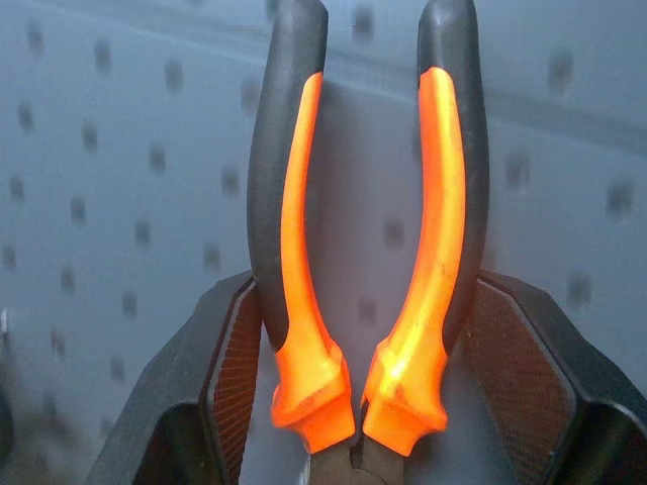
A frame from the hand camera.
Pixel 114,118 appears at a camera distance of 11 centimetres.
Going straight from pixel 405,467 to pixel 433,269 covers 6 centimetres.
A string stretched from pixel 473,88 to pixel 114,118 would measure 10 centimetres.
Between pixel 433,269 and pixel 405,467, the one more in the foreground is pixel 433,269.
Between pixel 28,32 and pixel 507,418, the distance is 16 centimetres.
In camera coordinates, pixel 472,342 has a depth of 9 centimetres.
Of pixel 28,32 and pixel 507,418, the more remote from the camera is pixel 28,32.
